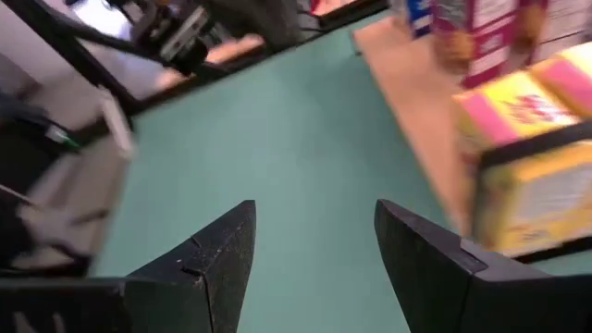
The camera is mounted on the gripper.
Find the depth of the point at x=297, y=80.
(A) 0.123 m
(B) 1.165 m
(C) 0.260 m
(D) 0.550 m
(D) 0.550 m
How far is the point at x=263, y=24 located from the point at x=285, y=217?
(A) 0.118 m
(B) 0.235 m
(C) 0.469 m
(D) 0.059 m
(B) 0.235 m
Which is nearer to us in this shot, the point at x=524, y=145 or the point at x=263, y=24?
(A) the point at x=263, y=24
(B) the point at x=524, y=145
(B) the point at x=524, y=145
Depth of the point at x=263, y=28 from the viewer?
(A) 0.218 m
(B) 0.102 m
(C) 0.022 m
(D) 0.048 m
(A) 0.218 m
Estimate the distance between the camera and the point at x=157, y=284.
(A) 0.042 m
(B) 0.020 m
(A) 0.042 m
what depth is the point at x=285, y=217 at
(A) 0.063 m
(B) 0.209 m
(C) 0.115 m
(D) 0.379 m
(D) 0.379 m
